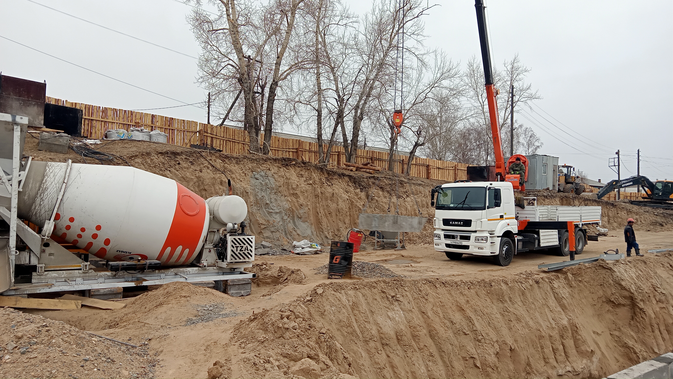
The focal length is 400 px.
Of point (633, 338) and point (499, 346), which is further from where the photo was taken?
point (633, 338)

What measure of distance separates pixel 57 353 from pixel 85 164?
19.1ft

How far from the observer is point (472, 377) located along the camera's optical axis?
8477mm

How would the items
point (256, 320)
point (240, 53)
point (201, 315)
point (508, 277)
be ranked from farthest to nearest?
point (240, 53), point (508, 277), point (201, 315), point (256, 320)

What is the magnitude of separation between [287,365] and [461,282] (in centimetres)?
600

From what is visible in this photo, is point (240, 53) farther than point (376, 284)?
Yes

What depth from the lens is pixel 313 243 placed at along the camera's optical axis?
17.3 metres

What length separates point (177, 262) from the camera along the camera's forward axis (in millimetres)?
9109

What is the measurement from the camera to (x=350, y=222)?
20.2 meters

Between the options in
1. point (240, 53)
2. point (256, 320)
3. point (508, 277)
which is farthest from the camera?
point (240, 53)

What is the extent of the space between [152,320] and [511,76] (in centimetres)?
4044

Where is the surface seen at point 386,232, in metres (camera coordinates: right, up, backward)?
(2.29, -1.99, -18.41)

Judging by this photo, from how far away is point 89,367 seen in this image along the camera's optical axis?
395 centimetres

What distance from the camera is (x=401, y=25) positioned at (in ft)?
78.1

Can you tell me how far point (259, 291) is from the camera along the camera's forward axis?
10.2m

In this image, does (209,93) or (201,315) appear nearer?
(201,315)

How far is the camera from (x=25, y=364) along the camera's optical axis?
3709 millimetres

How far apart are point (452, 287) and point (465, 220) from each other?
14.5 feet

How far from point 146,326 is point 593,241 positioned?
2104 centimetres

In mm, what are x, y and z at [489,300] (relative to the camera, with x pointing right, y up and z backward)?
(3678, -2672, -9664)

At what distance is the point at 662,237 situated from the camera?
78.1 feet

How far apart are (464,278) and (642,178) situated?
3506 cm

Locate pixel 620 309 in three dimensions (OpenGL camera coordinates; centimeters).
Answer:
(816, -345, -1157)
